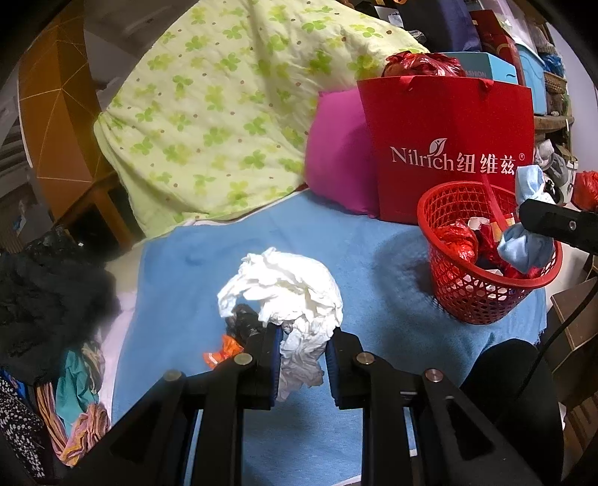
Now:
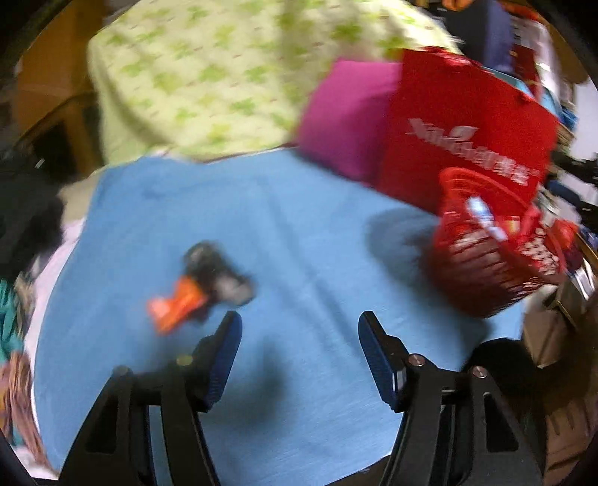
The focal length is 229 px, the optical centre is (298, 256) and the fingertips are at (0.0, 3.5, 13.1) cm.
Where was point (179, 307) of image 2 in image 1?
[228, 354]
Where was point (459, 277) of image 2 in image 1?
[452, 294]
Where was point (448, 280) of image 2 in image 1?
[445, 298]
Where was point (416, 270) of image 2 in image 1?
[419, 294]
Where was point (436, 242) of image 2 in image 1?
[430, 264]
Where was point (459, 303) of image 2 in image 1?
[459, 316]
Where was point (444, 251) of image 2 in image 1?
[435, 273]
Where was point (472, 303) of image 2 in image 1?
[470, 315]
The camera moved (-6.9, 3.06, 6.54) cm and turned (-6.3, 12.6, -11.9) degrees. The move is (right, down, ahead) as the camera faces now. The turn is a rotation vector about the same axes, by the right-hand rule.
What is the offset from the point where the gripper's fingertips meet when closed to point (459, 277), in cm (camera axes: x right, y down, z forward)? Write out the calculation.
In image 1: (452, 294)
Lens distortion: too large to triangulate
Depth ≈ 23.7 cm
Right of the camera ≈ 20.4 cm
Down from the camera ≈ 2.7 cm
From the fingertips = (right, down, depth) - fingertips = (20.4, 2.7, 23.7) - (0.0, 3.5, 13.1) = (20.4, -0.8, 10.6) cm
Would the fingertips close on that exact spot? no
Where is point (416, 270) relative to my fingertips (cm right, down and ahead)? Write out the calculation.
In image 1: (419, 294)
Lens distortion: noticeable, but triangulation still works here
Without the rotation = (419, 294) rotated by (6.3, -12.6, 11.9) degrees = (353, 283)
Shift in x = 353 - 416 = -63 px
Pixels from centre = 353 - 298 = 55 px
Depth = (focal length · move right - pixels from centre · move ahead) / shift = (229 · (-6.9) - 55 · 6.54) / (-63) = (-1580.1 - 359.7) / (-63) = -1939.8 / (-63) = 30.8 cm
Right of the camera ≈ 17.6 cm
Down from the camera ≈ 2.2 cm
From the fingertips = (right, down, depth) - fingertips = (17.6, 2.2, 30.8) - (0.0, 3.5, 13.1) = (17.6, -1.3, 17.7) cm
Would the fingertips close on that exact spot? no
